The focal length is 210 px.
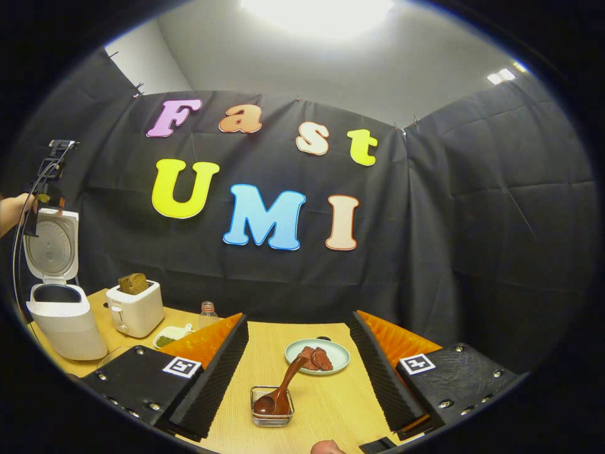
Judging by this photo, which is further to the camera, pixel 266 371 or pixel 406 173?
pixel 406 173

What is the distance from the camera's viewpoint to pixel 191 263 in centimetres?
78.9

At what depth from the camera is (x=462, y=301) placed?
1.895 ft

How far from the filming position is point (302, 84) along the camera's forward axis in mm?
1339

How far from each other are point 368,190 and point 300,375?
953 millimetres

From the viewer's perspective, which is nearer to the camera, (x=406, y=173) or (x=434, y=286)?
(x=434, y=286)

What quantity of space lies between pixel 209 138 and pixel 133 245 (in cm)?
71.5

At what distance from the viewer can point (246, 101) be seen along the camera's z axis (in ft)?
3.101

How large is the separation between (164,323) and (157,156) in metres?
0.879

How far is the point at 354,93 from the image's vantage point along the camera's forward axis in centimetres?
140.4

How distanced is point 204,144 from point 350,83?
1530mm

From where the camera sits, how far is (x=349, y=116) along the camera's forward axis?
1.068 metres

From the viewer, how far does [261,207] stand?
0.885m

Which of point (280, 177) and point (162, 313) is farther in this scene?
point (280, 177)

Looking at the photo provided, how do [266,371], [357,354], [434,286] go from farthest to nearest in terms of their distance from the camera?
[434,286], [357,354], [266,371]

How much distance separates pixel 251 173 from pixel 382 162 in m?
0.713

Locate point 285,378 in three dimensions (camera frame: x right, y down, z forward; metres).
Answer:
(-0.029, 0.313, 0.273)

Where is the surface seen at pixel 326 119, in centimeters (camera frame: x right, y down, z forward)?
(14.6, -71.3, 103.3)

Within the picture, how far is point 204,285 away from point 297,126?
102.0cm

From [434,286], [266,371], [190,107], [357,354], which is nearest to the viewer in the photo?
[266,371]

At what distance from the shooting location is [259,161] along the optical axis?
0.917m

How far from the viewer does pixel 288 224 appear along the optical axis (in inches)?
35.40

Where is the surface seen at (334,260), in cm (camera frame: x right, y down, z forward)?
(14.6, 17.5, 91.3)
